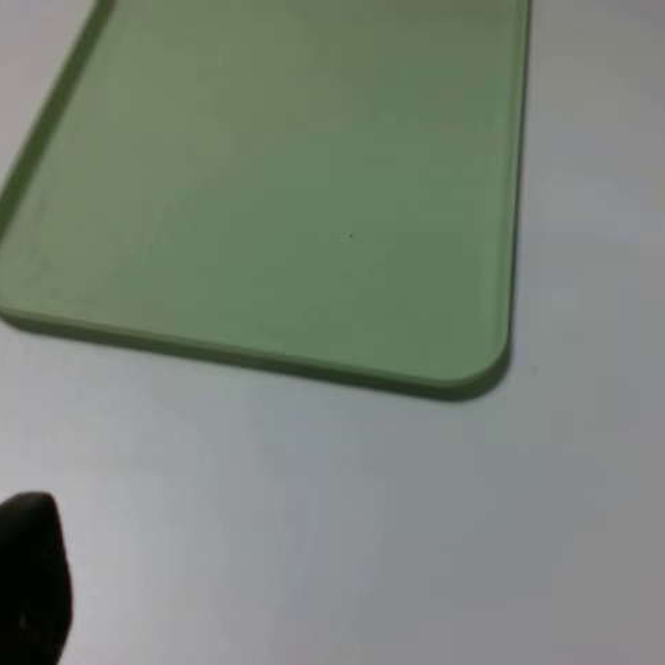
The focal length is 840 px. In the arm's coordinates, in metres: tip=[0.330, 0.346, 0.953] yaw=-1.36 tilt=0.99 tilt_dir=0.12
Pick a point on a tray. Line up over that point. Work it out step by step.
Tray: at (279, 182)
Where the gripper would land: below the image
Gap right in the image ≈ -0.026 m
Gap up in the image ≈ 0.284 m
Image right, in the arm's axes = (cos(yaw), sin(yaw)) = (cos(-1.36), sin(-1.36)) = (0.209, -0.978)
Image up, in the arm's axes = (-sin(yaw), cos(yaw)) = (0.978, 0.209)
Move = gap right × image right + gap up × image up = -0.026 × (0.209, -0.978) + 0.284 × (0.978, 0.209) = (0.272, 0.085) m
New position = tip + move = (0.330, 0.346) + (0.272, 0.085) = (0.602, 0.431) m
Distance to move = √(0.272² + 0.085²) = 0.285 m
Lined up already (within 0.02 m)? 0.285 ≥ 0.02, so no
